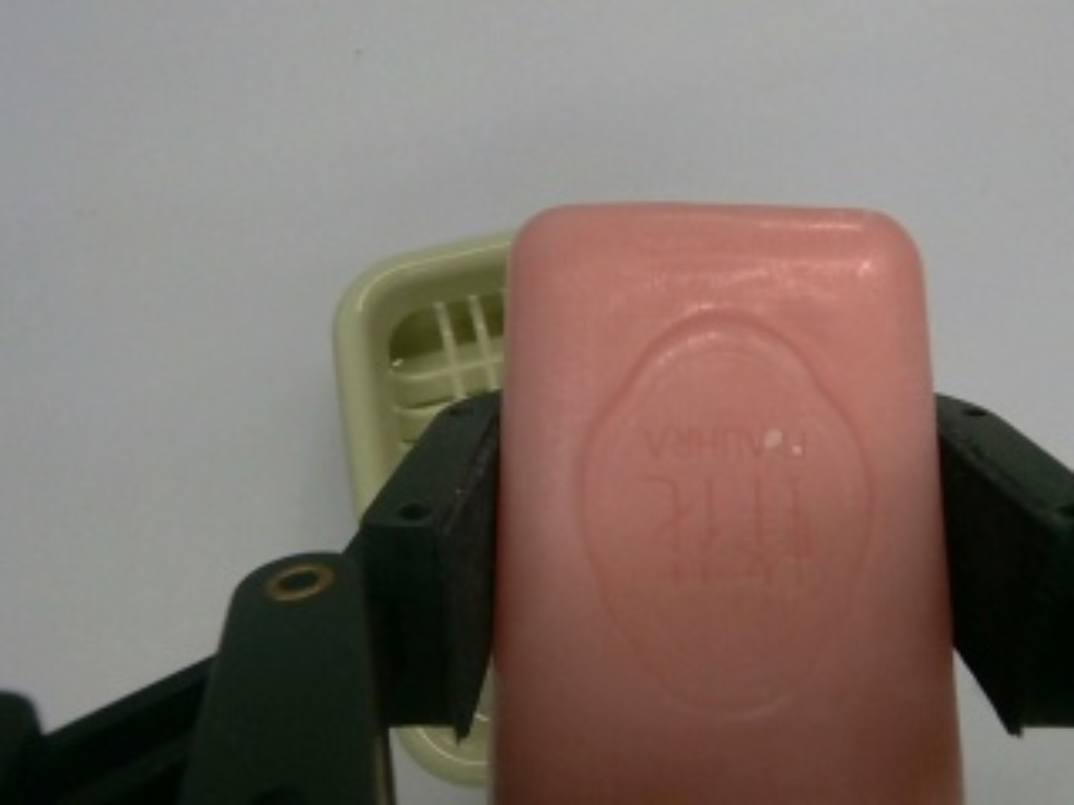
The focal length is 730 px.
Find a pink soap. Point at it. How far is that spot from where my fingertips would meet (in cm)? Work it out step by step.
Where the fingertips would meet: at (693, 451), depth ≈ 11.4 cm
Pink soap: at (723, 638), depth ≈ 7.6 cm
Ahead = object depth − fingertip depth = 7.6 − 11.4 = -3.8 cm
Right of the fingertips ≈ 0.0 cm
Down from the fingertips ≈ 1.7 cm
Straight-line distance = √(ahead² + right² + down²) = √((-3.8)² + 0.0² + 1.7²) = 4.2 cm
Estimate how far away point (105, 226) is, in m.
0.216
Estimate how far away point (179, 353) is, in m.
0.203
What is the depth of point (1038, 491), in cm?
7.3
